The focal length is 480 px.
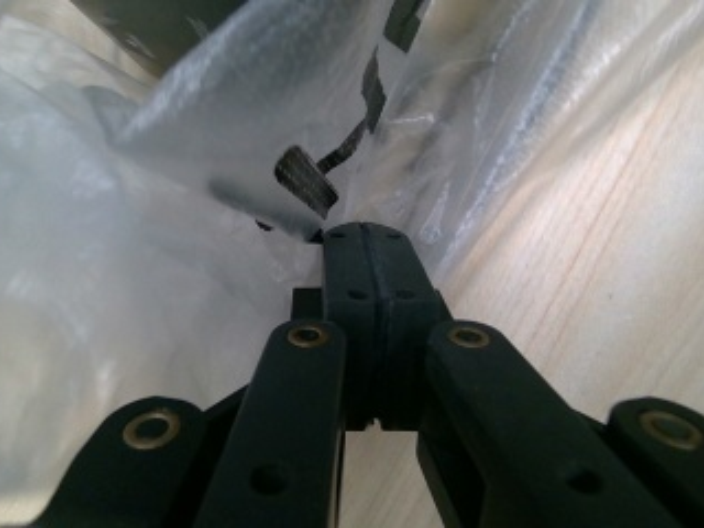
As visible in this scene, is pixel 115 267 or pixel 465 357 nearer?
pixel 465 357

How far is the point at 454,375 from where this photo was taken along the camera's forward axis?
2.66 inches

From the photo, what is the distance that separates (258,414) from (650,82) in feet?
0.378

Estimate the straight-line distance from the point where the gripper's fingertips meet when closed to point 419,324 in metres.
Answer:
0.031

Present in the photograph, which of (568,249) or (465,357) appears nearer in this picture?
(465,357)

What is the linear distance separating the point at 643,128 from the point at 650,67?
1.5cm

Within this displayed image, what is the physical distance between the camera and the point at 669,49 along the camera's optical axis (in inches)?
4.48

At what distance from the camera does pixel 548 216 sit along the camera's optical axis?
113 mm

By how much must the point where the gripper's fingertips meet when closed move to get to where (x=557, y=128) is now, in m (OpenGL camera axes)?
(0.044, 0.038, -0.001)

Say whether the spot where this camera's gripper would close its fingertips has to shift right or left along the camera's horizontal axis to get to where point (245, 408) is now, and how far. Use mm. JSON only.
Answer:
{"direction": "left", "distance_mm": 18}

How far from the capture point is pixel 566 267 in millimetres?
112

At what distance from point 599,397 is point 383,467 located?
0.051 metres

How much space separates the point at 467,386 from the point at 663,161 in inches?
3.27

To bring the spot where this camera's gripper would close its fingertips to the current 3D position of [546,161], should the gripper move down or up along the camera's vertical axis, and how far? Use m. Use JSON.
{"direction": "up", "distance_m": 0.030}

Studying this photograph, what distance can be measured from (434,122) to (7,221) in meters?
0.108

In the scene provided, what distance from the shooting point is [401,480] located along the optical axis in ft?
0.365

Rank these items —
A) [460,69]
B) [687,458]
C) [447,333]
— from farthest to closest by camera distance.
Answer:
[460,69], [447,333], [687,458]

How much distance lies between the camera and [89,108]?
0.383 feet

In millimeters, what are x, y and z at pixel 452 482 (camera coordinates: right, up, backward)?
(15, -32, -71)

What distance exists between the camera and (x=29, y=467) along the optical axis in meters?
0.109

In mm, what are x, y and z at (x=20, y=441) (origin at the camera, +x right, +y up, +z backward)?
(-80, -43, -110)

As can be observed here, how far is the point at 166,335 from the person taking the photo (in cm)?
11.0

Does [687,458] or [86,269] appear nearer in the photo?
[687,458]

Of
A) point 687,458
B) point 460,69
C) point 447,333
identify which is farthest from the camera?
point 460,69

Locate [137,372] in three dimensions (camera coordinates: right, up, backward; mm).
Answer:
(-51, -26, -109)

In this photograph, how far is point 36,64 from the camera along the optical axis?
0.391ft
